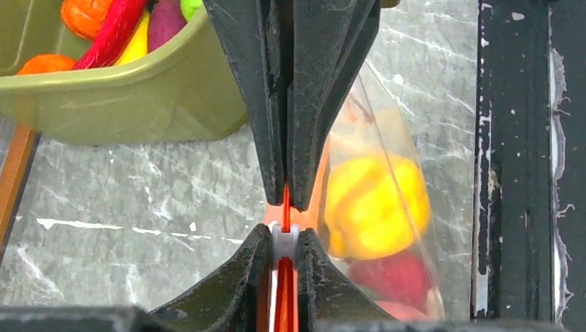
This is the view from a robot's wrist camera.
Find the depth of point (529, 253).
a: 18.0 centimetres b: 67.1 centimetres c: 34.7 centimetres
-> c
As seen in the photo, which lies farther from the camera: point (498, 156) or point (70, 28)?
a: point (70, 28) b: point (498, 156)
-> a
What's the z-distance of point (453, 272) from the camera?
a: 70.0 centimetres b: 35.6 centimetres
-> b
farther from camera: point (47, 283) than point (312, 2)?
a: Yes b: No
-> a
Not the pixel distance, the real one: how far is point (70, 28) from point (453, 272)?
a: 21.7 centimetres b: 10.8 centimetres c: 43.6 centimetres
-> c
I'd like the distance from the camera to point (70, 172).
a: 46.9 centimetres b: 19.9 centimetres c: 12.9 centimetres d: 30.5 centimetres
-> a
